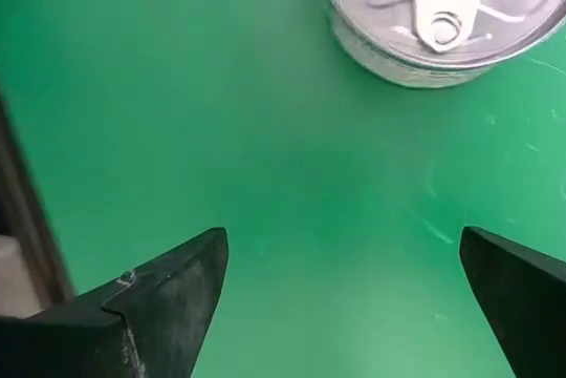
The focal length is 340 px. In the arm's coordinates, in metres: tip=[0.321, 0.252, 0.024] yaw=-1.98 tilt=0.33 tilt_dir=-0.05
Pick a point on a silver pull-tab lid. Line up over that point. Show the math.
Silver pull-tab lid: at (448, 30)
Spot straight below the gripper: (356, 229)
Gap right in the picture ≈ 0.028 m
Gap up in the picture ≈ 0.069 m
Picture right, in the arm's axes = (cos(yaw), sin(yaw)) = (cos(-1.98), sin(-1.98)) = (-0.398, -0.917)
Picture up, in the arm's axes = (-sin(yaw), cos(yaw)) = (0.917, -0.398)
Move = gap right * picture right + gap up * picture up = 0.028 * (-0.398, -0.917) + 0.069 * (0.917, -0.398) = (0.052, -0.053) m
New position = tip + move = (0.321, 0.252) + (0.052, -0.053) = (0.373, 0.199) m
Length of the move = sqrt(0.052^2 + (-0.053)^2) = 0.074 m
Lined up already (within 0.02 m)? 0.074 >= 0.02, so no
